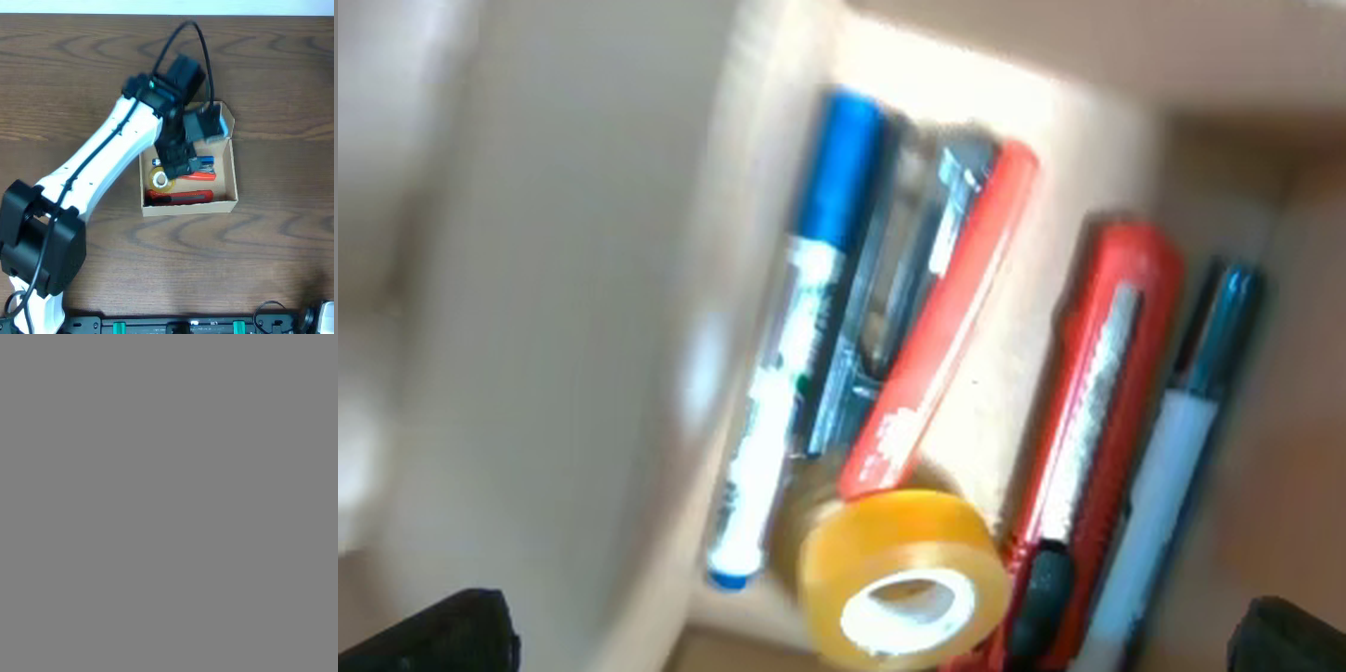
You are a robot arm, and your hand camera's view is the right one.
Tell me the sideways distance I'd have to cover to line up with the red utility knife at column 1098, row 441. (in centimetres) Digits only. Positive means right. +6.5
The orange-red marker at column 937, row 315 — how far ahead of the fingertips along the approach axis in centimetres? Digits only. 11.8
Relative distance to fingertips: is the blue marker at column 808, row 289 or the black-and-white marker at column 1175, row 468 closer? blue marker
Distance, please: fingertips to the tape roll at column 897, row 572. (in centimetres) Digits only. 11.2
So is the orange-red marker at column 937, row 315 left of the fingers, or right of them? right
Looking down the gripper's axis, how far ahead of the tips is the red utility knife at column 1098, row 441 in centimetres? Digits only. 11.3
